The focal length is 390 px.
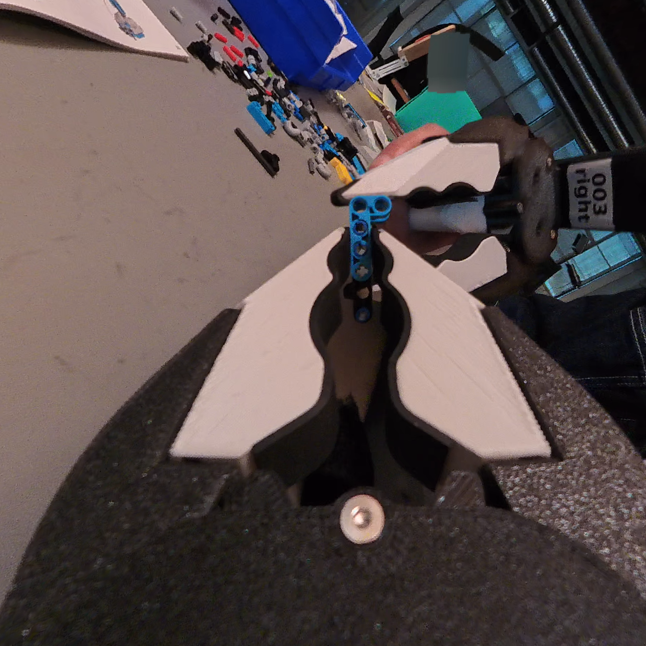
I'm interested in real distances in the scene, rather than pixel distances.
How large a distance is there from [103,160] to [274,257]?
0.364 feet

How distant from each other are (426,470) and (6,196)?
0.171 metres

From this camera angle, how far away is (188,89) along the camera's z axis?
0.284 meters

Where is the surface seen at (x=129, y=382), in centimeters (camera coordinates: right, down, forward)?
(-7.0, 2.0, 15.6)

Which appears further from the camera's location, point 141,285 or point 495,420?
point 141,285

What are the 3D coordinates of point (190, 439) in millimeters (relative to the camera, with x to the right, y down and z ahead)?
(-22, 19, 72)

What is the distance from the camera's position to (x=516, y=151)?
0.190 meters

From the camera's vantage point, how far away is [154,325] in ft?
0.572

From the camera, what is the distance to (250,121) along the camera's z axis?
0.344 meters

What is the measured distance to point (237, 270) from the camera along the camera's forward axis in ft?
0.762

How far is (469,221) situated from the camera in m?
0.214

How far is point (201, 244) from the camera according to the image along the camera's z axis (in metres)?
0.219

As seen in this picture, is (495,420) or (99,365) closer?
(495,420)

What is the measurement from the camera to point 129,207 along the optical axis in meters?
0.192

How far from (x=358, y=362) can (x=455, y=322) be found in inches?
7.96

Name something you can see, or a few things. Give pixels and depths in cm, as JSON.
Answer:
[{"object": "table", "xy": [55, 206], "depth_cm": 16.4}]

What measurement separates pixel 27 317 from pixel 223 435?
0.348 feet

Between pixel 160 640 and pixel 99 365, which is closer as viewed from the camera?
pixel 160 640
